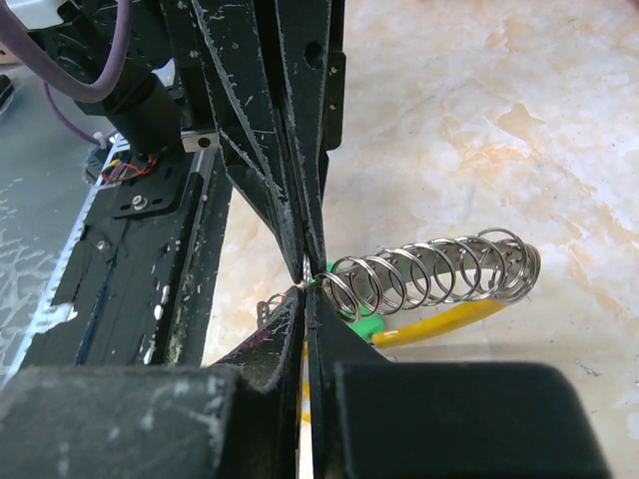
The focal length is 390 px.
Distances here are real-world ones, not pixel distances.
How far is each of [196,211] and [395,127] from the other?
0.648ft

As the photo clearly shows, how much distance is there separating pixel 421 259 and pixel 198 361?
212mm

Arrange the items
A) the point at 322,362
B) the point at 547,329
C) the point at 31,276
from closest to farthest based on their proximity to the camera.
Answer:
the point at 322,362, the point at 547,329, the point at 31,276

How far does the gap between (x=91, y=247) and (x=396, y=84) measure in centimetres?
32.2

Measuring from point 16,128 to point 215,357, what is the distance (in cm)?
51.0

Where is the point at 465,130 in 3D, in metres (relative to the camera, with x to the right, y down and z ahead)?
(0.118, -0.091, 0.313)

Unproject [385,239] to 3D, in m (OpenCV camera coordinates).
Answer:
(0.047, -0.003, 0.279)

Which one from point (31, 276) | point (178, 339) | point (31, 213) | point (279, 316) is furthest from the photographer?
point (31, 213)

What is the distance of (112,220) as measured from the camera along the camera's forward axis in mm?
369

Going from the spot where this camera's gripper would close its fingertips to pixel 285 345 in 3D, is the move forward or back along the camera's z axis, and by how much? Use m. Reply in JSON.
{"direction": "back", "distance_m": 0.060}

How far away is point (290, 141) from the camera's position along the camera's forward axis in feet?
0.461

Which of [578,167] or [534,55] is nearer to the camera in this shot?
[578,167]

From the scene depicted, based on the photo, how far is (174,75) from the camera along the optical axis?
468 millimetres

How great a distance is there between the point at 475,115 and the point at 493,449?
1.093 ft

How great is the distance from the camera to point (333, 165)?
333 millimetres

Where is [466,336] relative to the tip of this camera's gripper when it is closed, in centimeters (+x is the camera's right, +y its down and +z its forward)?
(8.9, 3.4, 7.7)

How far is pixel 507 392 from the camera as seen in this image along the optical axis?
3.3 centimetres

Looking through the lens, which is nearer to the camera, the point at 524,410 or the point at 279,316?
the point at 524,410

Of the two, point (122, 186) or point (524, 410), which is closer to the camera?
point (524, 410)

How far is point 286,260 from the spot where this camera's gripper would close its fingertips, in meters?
0.016

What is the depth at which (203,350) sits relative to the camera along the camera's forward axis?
0.951ft

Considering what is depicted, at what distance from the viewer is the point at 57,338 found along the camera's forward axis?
30.7cm

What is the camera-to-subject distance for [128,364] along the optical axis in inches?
11.06

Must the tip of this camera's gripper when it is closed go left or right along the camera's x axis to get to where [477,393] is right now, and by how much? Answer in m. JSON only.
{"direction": "right", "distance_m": 0.017}

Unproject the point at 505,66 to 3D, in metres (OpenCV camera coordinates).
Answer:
(0.163, -0.155, 0.340)

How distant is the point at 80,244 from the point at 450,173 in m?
0.333

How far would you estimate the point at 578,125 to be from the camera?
284mm
